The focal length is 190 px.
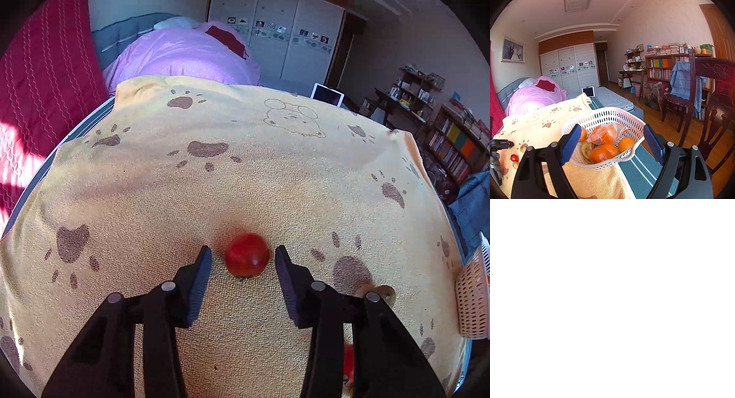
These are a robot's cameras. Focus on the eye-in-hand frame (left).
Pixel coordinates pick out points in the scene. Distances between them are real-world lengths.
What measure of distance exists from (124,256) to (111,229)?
27 millimetres

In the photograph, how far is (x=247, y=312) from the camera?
0.106 meters

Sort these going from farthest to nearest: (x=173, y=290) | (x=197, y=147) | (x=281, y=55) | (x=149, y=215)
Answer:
(x=281, y=55), (x=197, y=147), (x=149, y=215), (x=173, y=290)

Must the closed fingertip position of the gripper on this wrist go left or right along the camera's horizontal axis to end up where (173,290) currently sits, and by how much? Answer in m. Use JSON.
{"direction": "left", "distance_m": 0.031}

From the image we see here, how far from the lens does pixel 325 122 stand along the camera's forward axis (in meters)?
0.287

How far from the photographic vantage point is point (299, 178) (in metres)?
0.178

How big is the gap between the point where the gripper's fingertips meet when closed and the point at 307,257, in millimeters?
51

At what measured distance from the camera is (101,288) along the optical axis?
9.6 centimetres

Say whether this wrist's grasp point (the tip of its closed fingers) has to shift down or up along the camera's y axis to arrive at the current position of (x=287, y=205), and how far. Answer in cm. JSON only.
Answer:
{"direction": "up", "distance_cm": 3.2}

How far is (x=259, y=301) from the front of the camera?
111 mm

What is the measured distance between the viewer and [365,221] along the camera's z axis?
16.3 centimetres

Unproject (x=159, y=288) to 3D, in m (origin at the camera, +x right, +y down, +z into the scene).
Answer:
(-0.038, 0.039, 0.073)

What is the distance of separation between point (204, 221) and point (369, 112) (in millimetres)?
3471

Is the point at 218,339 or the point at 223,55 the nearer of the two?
the point at 218,339

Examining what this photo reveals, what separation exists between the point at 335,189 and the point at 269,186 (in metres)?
0.076

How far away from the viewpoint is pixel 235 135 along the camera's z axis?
0.213 metres

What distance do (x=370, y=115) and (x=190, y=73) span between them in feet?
9.888

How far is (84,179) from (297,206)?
0.709 ft

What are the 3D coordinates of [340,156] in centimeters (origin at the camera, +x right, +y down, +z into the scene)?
(13.1, -6.2, 22.4)

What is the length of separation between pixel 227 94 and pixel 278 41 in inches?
136.14

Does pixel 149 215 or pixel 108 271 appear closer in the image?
pixel 108 271

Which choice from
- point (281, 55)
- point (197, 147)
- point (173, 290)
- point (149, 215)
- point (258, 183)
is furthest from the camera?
point (281, 55)

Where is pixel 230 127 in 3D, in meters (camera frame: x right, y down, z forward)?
(-0.015, -0.095, 0.225)

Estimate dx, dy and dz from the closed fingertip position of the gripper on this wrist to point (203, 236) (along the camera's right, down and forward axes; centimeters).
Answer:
(-2.8, -1.0, 0.1)

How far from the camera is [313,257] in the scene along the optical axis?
0.136 m

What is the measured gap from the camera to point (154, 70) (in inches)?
26.39
